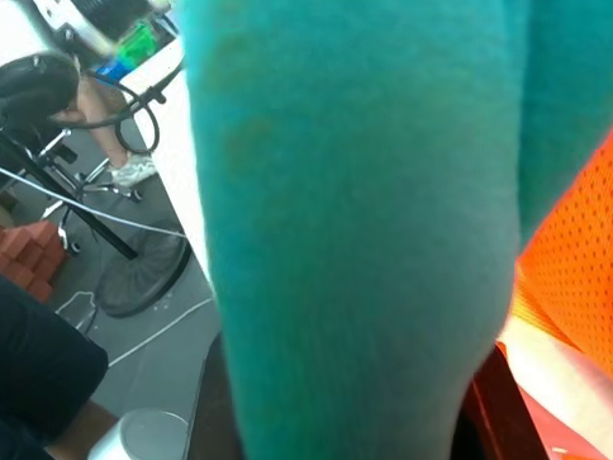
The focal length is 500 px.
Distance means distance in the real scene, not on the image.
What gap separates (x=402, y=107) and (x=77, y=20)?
0.329 metres

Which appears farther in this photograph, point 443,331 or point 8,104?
point 8,104

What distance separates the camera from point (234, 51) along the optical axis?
0.163 feet

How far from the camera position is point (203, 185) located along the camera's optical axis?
53 mm

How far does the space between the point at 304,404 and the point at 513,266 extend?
0.030 m

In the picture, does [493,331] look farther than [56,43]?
No

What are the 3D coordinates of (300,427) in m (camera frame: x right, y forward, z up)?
(-0.001, 0.054, -0.021)

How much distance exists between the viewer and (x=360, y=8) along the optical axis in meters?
0.050

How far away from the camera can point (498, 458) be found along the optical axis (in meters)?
0.059

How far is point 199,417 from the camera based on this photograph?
62 mm

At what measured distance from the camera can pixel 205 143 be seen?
0.170ft

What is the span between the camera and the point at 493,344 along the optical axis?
6.3cm

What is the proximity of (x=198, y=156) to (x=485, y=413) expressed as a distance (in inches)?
1.83

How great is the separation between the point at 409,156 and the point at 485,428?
0.035m

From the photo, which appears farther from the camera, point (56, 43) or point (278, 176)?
point (56, 43)

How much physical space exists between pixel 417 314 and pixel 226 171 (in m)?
0.025

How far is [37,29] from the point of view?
311mm

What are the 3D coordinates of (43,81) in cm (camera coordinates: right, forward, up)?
(-17.1, 31.9, 9.7)

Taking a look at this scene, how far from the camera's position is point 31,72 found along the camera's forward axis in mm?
312

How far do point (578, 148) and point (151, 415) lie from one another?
0.419 meters

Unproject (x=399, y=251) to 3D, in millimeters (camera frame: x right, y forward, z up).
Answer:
(10, 53, -2)
